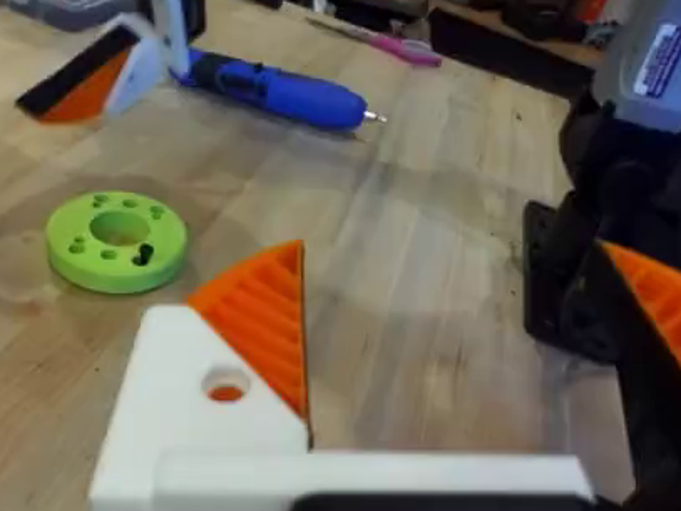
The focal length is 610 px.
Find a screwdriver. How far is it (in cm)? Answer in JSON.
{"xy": [305, 99], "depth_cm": 60.7}
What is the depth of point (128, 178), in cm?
48.1
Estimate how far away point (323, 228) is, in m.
0.49
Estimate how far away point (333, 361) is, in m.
0.38
